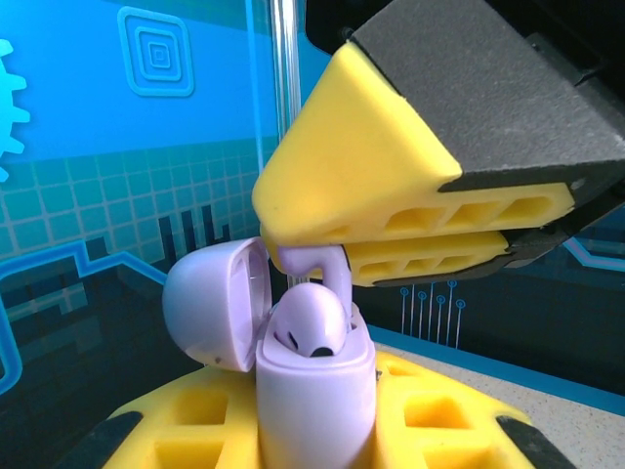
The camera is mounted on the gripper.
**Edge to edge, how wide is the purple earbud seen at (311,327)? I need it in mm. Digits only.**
13

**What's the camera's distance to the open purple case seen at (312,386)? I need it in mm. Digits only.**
55

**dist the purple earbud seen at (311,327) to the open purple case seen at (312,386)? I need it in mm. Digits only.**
9

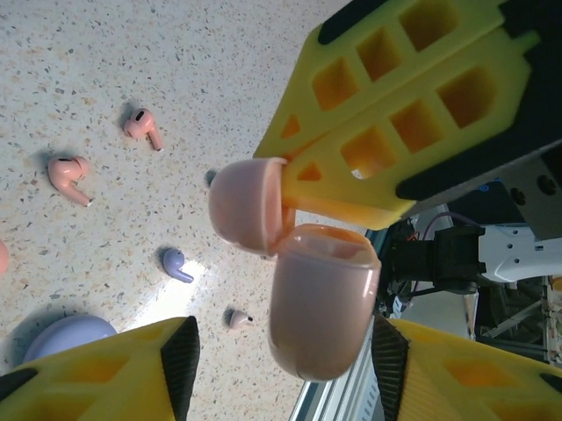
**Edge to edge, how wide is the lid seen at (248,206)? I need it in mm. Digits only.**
15

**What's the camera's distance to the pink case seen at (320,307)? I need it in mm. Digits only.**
62

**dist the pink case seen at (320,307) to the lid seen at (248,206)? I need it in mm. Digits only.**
23

